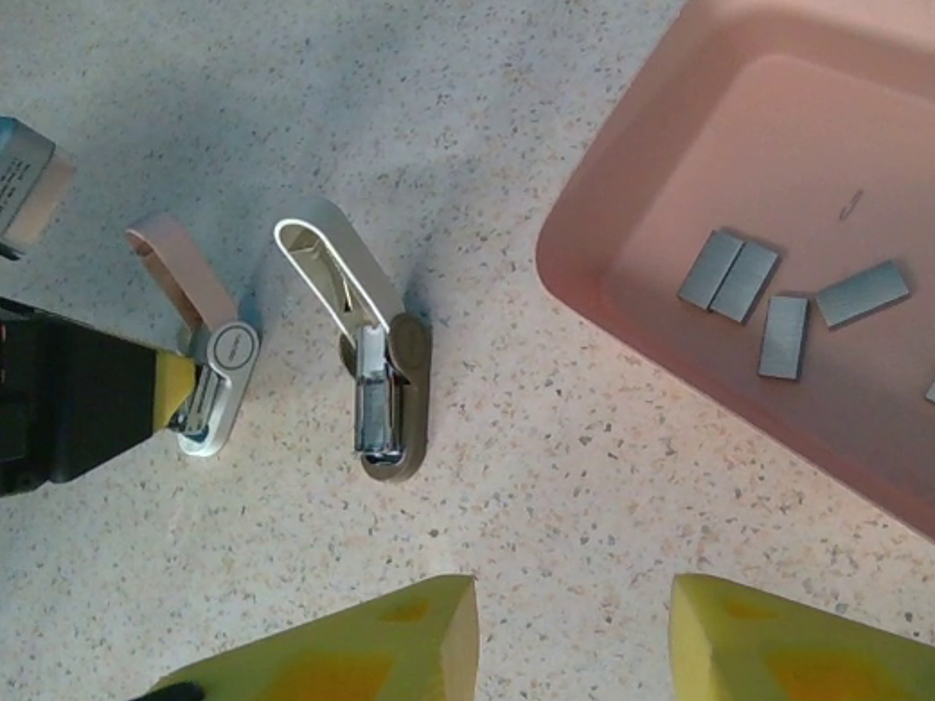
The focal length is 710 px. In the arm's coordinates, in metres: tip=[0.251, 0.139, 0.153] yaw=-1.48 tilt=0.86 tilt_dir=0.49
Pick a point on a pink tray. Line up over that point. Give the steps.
Pink tray: at (808, 85)
Spot straight below the gripper: (762, 589)
Gap right in the image ≈ 0.034 m
Gap up in the image ≈ 0.170 m
Image right, in the arm's axes = (cos(yaw), sin(yaw)) = (cos(-1.48), sin(-1.48)) = (0.091, -0.996)
Image up, in the arm's axes = (-sin(yaw), cos(yaw)) = (0.996, 0.091)
Move = gap right × image right + gap up × image up = 0.034 × (0.091, -0.996) + 0.170 × (0.996, 0.091) = (0.172, -0.018) m
Goal = tip + move = (0.251, 0.139) + (0.172, -0.018) = (0.423, 0.121) m
Length of the move = √(0.172² + (-0.018)²) = 0.173 m
Lined up to begin with (within 0.02 m)? 0.173 ≥ 0.02, so no
